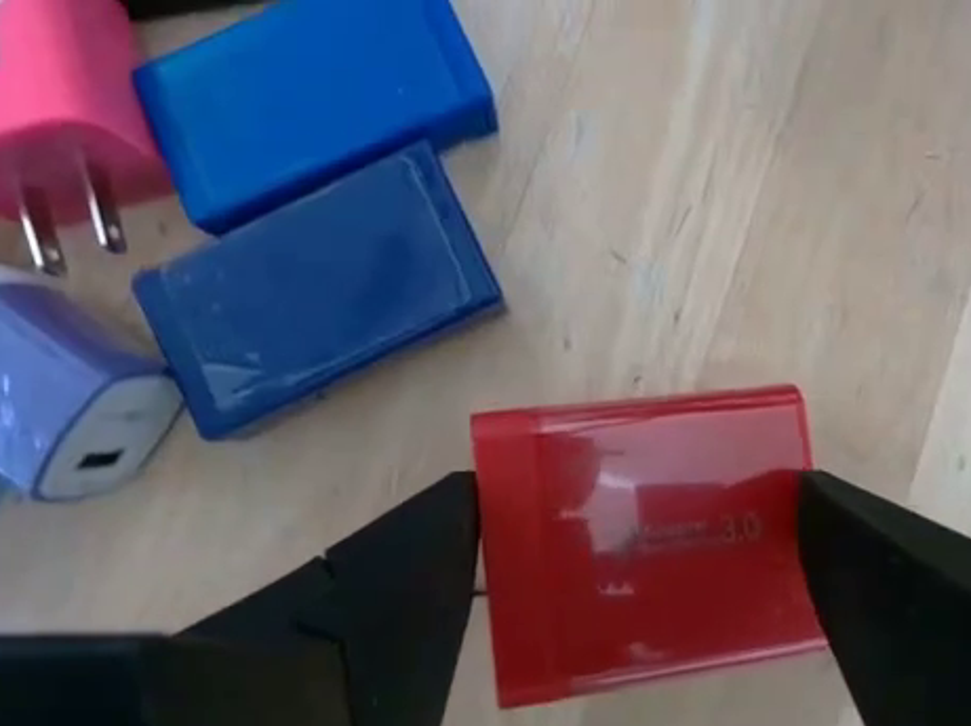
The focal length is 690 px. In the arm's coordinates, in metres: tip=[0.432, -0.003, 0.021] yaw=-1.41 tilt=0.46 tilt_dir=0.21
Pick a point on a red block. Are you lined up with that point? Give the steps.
Red block: pixel (641, 535)
Going straight down, the gripper lands at: (636, 498)
Error right in the image ≈ 0.000 m
Error up in the image ≈ -0.005 m
Image right, in the arm's axes = (cos(yaw), sin(yaw)) = (cos(-1.41), sin(-1.41)) = (0.160, -0.987)
Image up, in the arm's axes = (-sin(yaw), cos(yaw)) = (0.987, 0.160)
Move = error right · image right + error up · image up = 0.000 · (0.160, -0.987) + (-0.005) · (0.987, 0.160) = (-0.005, -0.001) m
Target = tip + move = (0.432, -0.003) + (-0.005, -0.001) = (0.427, -0.004) m
Length of the move = √((-0.005)² + (-0.001)²) = 0.005 m
Lined up (within 0.02 m)? 0.005 < 0.02, so yes
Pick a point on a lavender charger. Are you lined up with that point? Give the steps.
Lavender charger: pixel (20, 390)
Going straight down, the gripper lands at: (636, 498)
Error right in the image ≈ -0.091 m
Error up in the image ≈ 0.016 m
Image right, in the arm's axes = (cos(yaw), sin(yaw)) = (cos(-1.41), sin(-1.41)) = (0.160, -0.987)
Image up, in the arm's axes = (-sin(yaw), cos(yaw)) = (0.987, 0.160)
Move = error right · image right + error up · image up = -0.091 · (0.160, -0.987) + 0.016 · (0.987, 0.160) = (0.001, 0.092) m
Target = tip + move = (0.432, -0.003) + (0.001, 0.092) = (0.433, 0.089) m
Length of the move = √(0.001² + 0.092²) = 0.092 m
Lined up (within 0.02 m)? 0.092 ≥ 0.02, so no
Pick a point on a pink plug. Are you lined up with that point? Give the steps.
Pink plug: pixel (9, 95)
Going straight down, the gripper lands at: (636, 498)
Error right in the image ≈ -0.093 m
Error up in the image ≈ 0.059 m
Image right, in the arm's axes = (cos(yaw), sin(yaw)) = (cos(-1.41), sin(-1.41)) = (0.160, -0.987)
Image up, in the arm's axes = (-sin(yaw), cos(yaw)) = (0.987, 0.160)
Move = error right · image right + error up · image up = -0.093 · (0.160, -0.987) + 0.059 · (0.987, 0.160) = (0.043, 0.101) m
Target = tip + move = (0.432, -0.003) + (0.043, 0.101) = (0.475, 0.098) m
Length of the move = √(0.043² + 0.101²) = 0.110 m
Lined up (within 0.02 m)? 0.110 ≥ 0.02, so no
